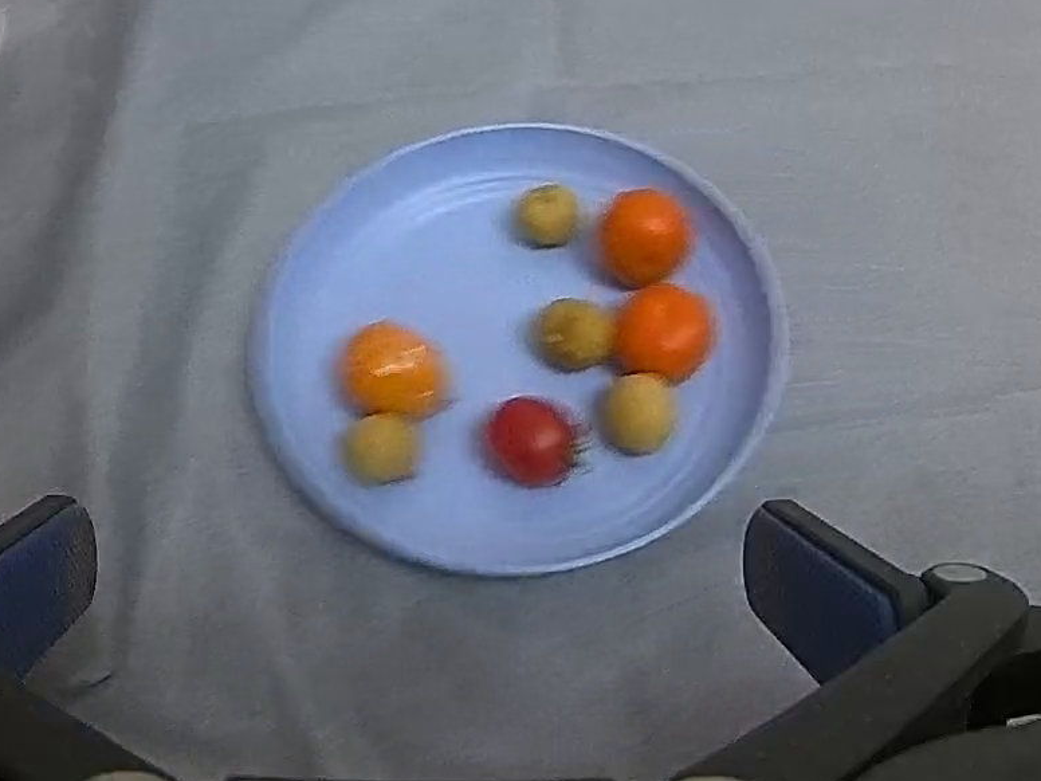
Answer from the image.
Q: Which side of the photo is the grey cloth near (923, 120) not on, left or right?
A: left
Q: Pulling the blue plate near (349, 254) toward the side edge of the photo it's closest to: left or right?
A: left
